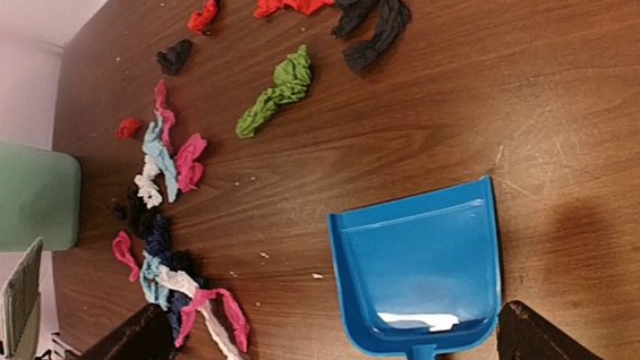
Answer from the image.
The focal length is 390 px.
Straight-line range from the fingertips to the blue dustpan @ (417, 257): 18 cm.
